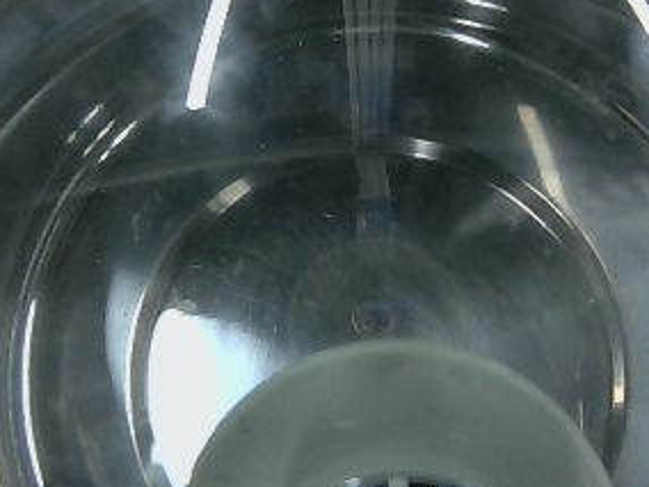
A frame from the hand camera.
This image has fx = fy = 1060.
1. Could you estimate how far the spot at (206, 293) is from the camera, in cm? Round it. Digits only.
28
2. Give me the range from the camera to the spot at (510, 378). Measure in cm. Round it. Digits only.
16
3. Determine whether the spot at (307, 469) is located at a distance greater than 30 centimeters from the camera.
Nope
4. Quick check: how far is the spot at (307, 469) from the spot at (19, 385), in cm? Round it. Digits only.
12
